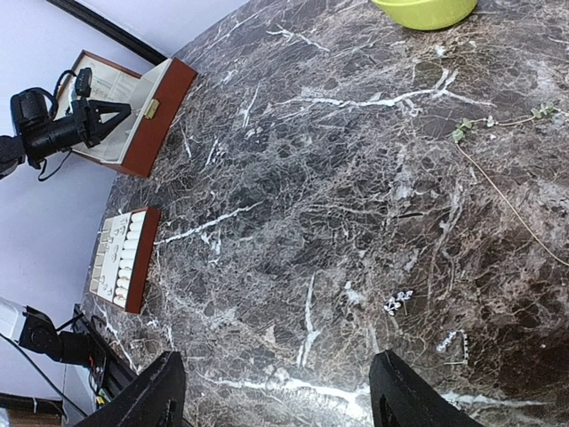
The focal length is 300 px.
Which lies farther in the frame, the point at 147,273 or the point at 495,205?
the point at 147,273

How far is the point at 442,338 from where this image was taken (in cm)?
15.3

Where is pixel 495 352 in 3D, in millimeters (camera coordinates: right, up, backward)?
(124, -78, -129)

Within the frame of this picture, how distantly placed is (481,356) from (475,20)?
0.883 ft

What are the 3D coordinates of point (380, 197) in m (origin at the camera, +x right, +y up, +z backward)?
(0.076, 0.012, -0.213)

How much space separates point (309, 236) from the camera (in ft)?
0.801

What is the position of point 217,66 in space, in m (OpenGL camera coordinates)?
(-0.104, 0.260, -0.487)

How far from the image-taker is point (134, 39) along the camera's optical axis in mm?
714

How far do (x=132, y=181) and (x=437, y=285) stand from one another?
0.566 meters

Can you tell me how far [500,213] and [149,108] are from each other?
53.0 cm

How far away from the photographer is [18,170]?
0.526 metres

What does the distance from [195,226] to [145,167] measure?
0.740ft

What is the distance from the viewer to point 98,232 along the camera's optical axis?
636mm

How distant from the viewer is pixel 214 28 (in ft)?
1.936

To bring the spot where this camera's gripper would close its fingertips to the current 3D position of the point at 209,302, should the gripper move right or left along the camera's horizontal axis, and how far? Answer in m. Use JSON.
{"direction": "left", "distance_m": 0.068}

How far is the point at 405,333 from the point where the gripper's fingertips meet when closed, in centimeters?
11.3

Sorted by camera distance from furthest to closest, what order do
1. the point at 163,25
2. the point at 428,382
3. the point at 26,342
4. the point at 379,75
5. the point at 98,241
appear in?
the point at 163,25 → the point at 98,241 → the point at 26,342 → the point at 379,75 → the point at 428,382

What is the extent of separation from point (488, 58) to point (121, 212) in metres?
0.622

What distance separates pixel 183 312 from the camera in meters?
0.319

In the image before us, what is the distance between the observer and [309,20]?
0.353 m

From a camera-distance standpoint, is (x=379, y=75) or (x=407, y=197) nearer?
(x=407, y=197)

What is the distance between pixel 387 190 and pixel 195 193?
0.830 feet

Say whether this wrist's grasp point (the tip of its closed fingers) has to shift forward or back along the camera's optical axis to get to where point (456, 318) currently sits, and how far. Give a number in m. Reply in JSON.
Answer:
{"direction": "forward", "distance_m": 0.058}

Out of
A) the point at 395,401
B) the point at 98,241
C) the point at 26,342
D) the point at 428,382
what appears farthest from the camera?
the point at 98,241

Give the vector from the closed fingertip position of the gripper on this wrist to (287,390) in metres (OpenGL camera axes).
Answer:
(0.008, -0.083, -0.114)

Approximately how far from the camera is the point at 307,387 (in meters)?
0.198
